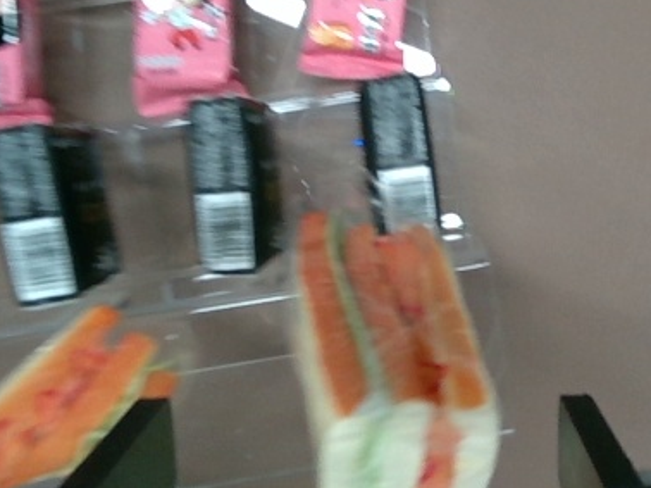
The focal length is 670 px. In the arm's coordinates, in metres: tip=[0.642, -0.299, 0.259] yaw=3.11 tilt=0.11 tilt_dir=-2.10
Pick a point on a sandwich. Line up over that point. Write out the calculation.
Sandwich: pixel (398, 407)
Going straight down, the gripper lands at: (373, 387)
Offset right in the picture ≈ 0.006 m
Offset up in the picture ≈ -0.005 m
Picture right, in the arm's axes = (cos(yaw), sin(yaw)) = (cos(3.11), sin(3.11)) = (-1.000, 0.032)
Picture up, in the arm's axes = (-sin(yaw), cos(yaw)) = (-0.032, -1.000)
Move = offset right × picture right + offset up × picture up = 0.006 × (-1.000, 0.032) + (-0.005) × (-0.032, -1.000) = (-0.006, 0.005) m
New position = tip + move = (0.642, -0.299) + (-0.006, 0.005) = (0.636, -0.294) m
Length of the move = √((-0.006)² + 0.005²) = 0.008 m
Lined up to begin with (within 0.02 m)? 0.008 < 0.02, so yes
